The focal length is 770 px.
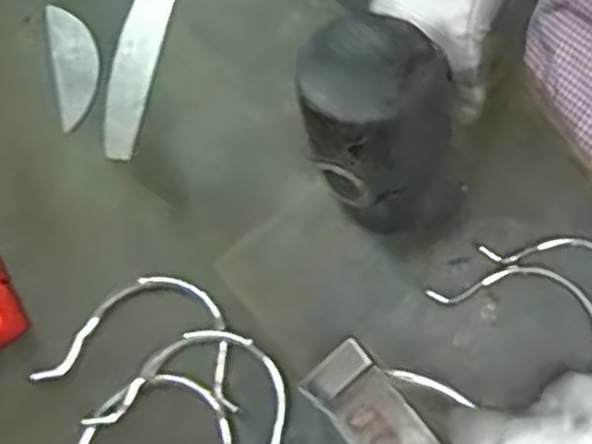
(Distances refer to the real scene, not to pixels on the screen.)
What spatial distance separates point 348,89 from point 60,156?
0.967ft

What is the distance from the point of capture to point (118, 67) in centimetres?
57.7

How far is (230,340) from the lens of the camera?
0.504 meters

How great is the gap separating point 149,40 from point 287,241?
183 mm

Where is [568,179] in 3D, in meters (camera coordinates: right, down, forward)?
(0.172, -0.026, 0.469)

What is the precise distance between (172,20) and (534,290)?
0.318 metres

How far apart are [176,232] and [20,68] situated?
0.187 meters

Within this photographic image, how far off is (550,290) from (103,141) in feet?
1.038

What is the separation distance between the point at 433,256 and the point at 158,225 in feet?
0.590

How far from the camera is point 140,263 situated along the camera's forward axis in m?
0.533

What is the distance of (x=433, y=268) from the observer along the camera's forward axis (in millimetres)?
475

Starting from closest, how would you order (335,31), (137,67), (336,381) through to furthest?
(335,31)
(336,381)
(137,67)

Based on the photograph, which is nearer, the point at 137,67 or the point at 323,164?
the point at 323,164

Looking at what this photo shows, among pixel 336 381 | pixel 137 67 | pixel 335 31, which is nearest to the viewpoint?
pixel 335 31

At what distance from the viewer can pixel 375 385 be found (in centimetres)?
45.9

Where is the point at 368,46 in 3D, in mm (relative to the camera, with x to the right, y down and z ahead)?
(33, -82, 357)

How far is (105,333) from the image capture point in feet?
1.726

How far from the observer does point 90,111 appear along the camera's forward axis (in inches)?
22.71

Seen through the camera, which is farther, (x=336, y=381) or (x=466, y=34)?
(x=336, y=381)

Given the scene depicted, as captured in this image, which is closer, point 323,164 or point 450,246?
point 323,164

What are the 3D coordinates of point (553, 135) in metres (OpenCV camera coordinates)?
(0.166, -0.055, 0.478)

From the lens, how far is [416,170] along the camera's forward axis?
0.374 m

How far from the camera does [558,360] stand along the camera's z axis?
0.445 metres
